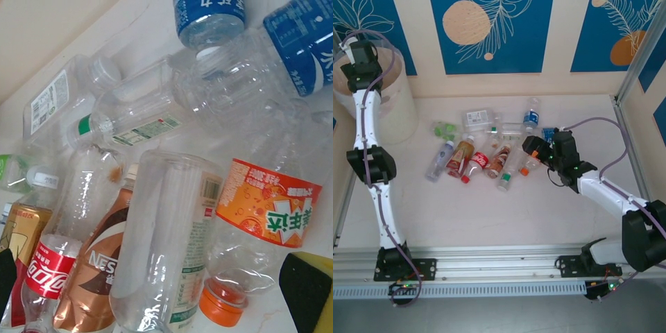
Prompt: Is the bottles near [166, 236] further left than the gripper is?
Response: no

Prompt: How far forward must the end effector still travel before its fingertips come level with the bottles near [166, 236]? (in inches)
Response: roughly 3.3 in

